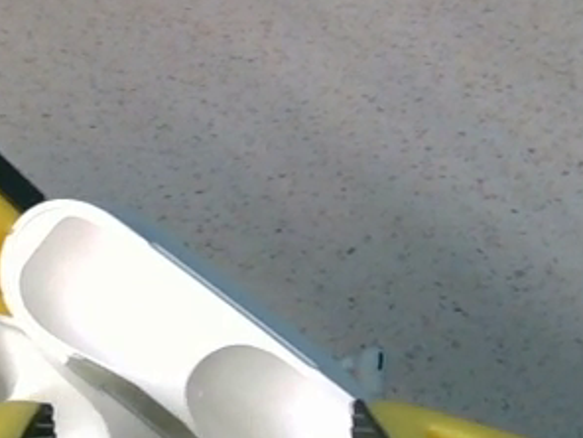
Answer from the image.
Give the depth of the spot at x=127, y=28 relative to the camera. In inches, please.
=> In this image, the depth of the spot at x=127, y=28 is roughly 21.4 in.
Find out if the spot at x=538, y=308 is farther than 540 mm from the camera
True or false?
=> false
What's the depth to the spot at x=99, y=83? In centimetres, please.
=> In this image, the depth of the spot at x=99, y=83 is roughly 51.1 cm.
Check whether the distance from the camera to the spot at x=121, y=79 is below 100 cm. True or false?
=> true
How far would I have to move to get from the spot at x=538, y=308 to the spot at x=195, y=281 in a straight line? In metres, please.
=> The estimated distance from the spot at x=195, y=281 to the spot at x=538, y=308 is 0.337 m.
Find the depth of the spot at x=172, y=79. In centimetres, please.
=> The spot at x=172, y=79 appears at a camera distance of 51.0 cm.
